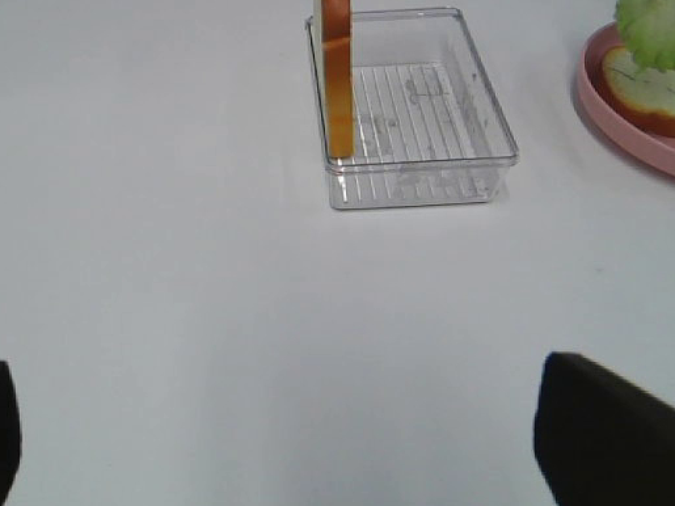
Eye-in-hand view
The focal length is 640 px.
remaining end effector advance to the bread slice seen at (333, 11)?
Looks like 35.7 cm.
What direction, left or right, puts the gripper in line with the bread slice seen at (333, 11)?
The bread slice seen at (333, 11)? right.
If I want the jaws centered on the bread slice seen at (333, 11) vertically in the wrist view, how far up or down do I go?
5.7 cm up.
